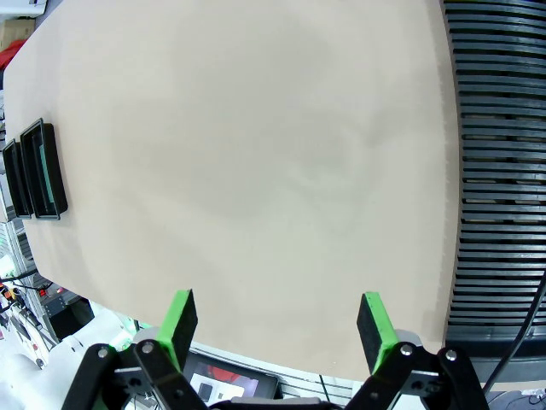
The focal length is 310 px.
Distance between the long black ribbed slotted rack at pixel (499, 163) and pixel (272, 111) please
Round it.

~20 centimetres

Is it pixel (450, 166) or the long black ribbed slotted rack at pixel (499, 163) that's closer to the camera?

the long black ribbed slotted rack at pixel (499, 163)

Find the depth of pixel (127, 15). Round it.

~31 centimetres

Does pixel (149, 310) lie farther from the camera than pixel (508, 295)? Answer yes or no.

yes

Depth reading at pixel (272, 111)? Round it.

~27 centimetres

